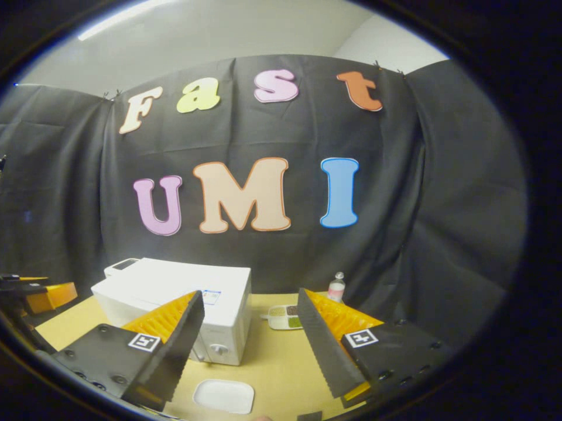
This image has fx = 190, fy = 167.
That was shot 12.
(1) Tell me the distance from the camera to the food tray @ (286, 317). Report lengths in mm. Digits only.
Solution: 577
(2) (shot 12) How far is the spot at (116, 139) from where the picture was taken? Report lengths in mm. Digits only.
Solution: 630
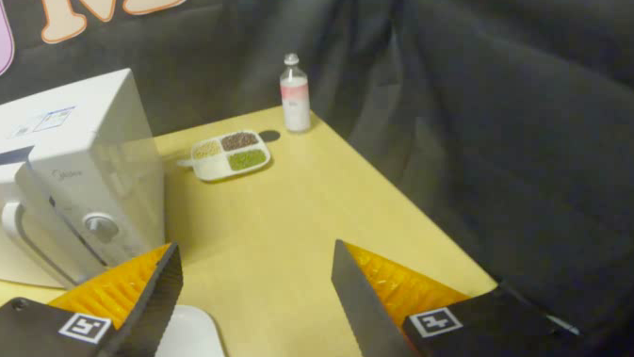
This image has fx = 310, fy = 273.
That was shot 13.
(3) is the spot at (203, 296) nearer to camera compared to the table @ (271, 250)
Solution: yep
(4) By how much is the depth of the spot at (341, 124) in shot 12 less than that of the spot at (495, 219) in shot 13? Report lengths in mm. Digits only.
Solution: 100
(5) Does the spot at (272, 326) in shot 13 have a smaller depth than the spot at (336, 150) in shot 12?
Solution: yep
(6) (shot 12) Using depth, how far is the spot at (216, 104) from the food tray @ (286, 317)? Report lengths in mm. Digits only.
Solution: 992
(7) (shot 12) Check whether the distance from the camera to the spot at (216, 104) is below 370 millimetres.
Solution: nope
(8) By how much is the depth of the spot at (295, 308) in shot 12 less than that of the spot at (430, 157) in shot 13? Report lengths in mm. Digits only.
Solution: 270
